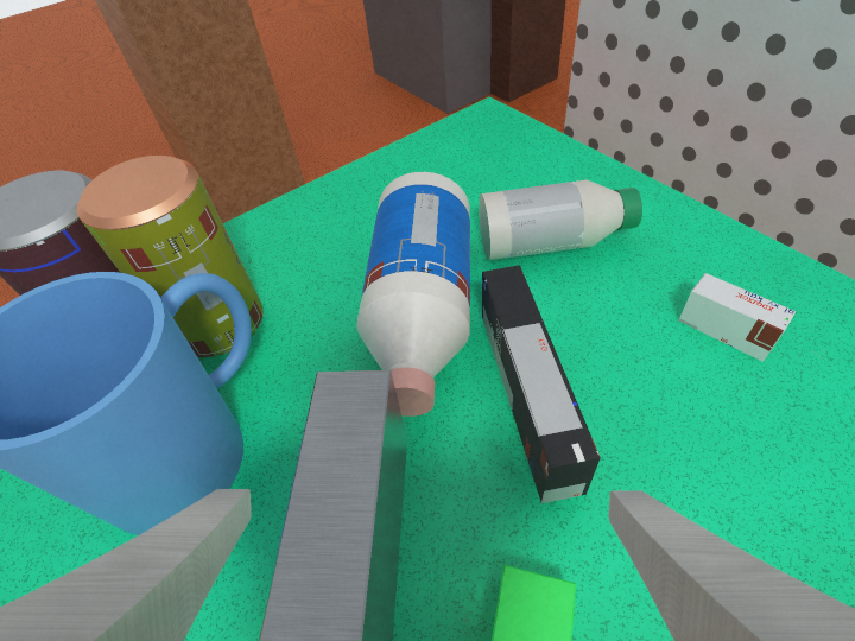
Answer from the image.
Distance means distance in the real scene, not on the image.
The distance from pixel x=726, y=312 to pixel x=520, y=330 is 132 mm.
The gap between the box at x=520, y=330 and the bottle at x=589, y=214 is 40 mm.
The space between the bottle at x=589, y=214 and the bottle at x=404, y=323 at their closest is 9 mm.
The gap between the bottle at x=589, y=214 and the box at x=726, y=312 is 66 mm.
